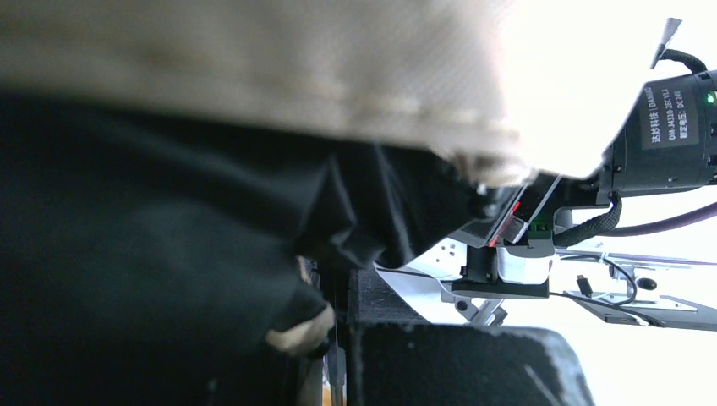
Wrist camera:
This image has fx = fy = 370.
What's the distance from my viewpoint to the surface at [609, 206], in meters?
About 0.228 m
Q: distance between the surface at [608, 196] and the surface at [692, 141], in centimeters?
About 6.1 cm
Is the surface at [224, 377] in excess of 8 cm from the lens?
No
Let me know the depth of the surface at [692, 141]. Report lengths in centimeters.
About 16.6 cm
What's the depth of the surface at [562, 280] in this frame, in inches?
About 23.9 in
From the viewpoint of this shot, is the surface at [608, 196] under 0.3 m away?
Yes
